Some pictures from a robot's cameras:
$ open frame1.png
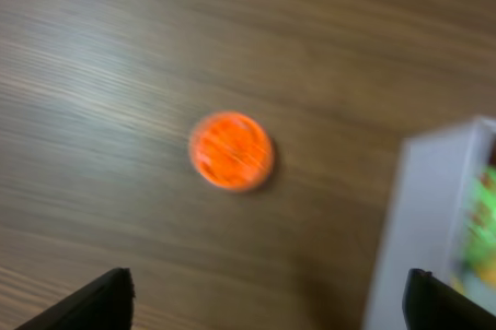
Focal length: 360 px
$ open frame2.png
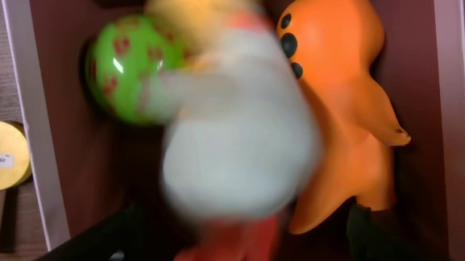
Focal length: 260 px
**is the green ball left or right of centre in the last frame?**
left

